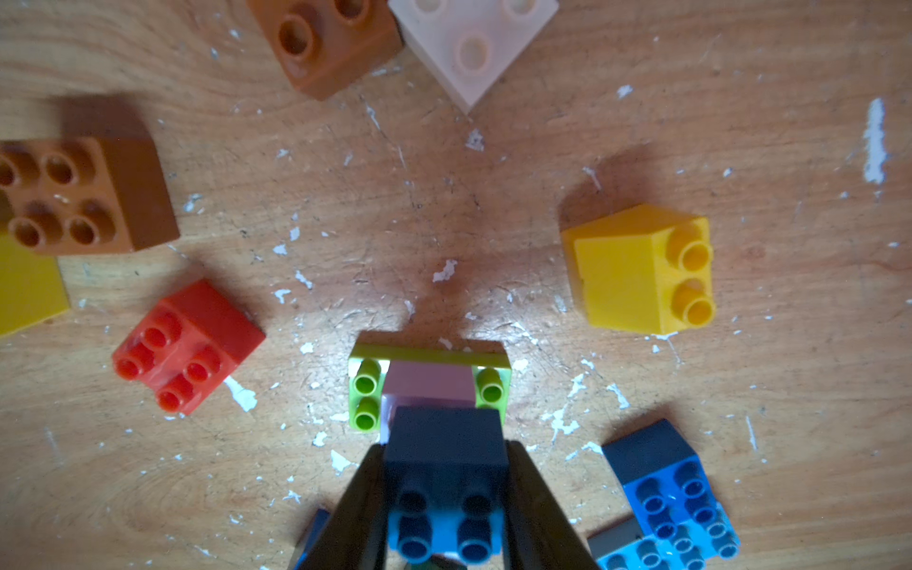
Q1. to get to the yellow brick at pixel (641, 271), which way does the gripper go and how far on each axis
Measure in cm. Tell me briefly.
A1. I'd say 5.8 cm right, 4.6 cm up and 2.5 cm forward.

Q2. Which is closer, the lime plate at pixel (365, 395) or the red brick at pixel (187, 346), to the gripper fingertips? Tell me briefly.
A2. The answer is the lime plate.

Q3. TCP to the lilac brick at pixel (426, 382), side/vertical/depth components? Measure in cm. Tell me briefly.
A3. It's 0.8 cm left, 0.8 cm up and 2.2 cm forward.

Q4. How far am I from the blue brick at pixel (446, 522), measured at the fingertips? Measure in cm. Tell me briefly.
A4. The fingertips are 1.9 cm from the blue brick at pixel (446, 522).

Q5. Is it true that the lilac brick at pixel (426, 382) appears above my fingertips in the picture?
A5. Yes.

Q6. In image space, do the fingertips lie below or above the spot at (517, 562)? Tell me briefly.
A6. The fingertips appear above the spot at (517, 562) in the frame.

